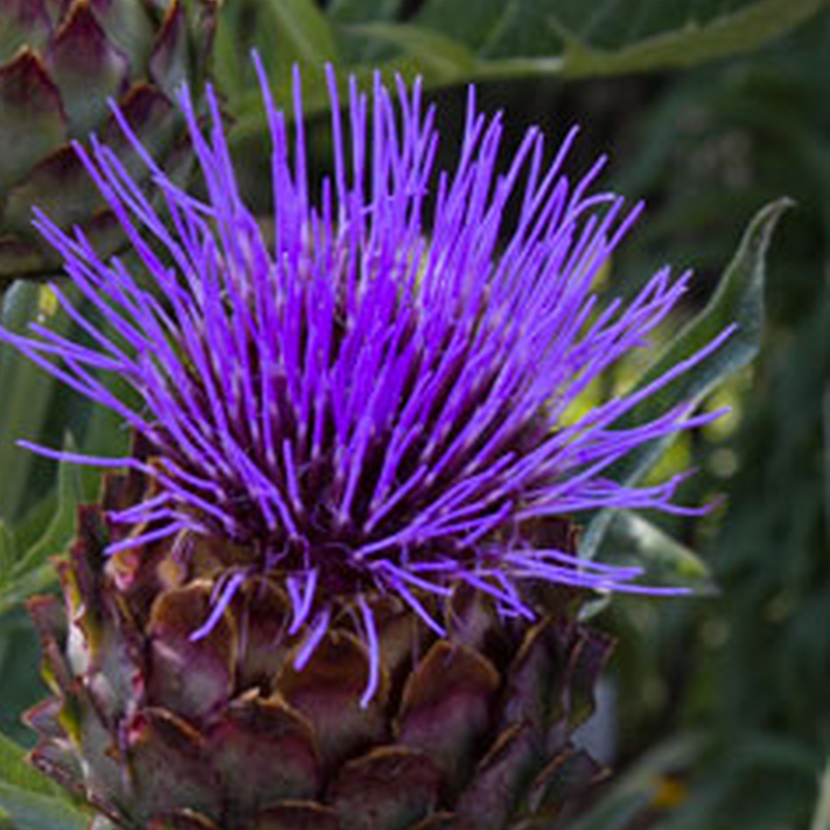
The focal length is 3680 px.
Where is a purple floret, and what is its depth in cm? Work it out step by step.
Location: (365, 355)
Opposite edges: (57, 292), (695, 425)
Apparent size = √((695 − 57)² + (425 − 292)²) = 652 px
True size ≈ 10.6 cm
Distance = focal length × true size / apparent size = 3680 × 10.6 / 652 = 59.8 cm
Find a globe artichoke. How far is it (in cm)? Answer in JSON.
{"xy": [337, 516], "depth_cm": 58.6}
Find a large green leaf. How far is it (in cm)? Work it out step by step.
Location: (688, 344)
Opposite edges: (583, 555), (789, 204)
Apparent size = √((789 − 583)² + (555 − 204)²) = 407 px
True size ≈ 7.1 cm
Distance = focal length × true size / apparent size = 3680 × 7.1 / 407 = 64.2 cm
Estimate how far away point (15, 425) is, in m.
0.733
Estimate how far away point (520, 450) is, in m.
0.604
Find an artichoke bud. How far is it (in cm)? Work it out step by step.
Location: (302, 733)
Opposite edges: (50, 677), (590, 782)
Apparent size = √((590 − 50)² + (782 − 677)²) = 550 px
True size ≈ 8.5 cm
Distance = focal length × true size / apparent size = 3680 × 8.5 / 550 = 56.9 cm
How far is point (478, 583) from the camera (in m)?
0.570
